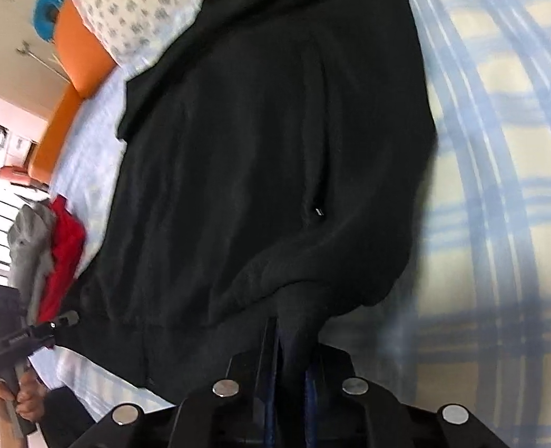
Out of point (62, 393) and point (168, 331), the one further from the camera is point (62, 393).
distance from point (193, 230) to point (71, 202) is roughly 693 mm
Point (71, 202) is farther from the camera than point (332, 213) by 573 mm.
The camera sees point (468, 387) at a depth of 106 mm.
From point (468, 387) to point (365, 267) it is 73 mm.
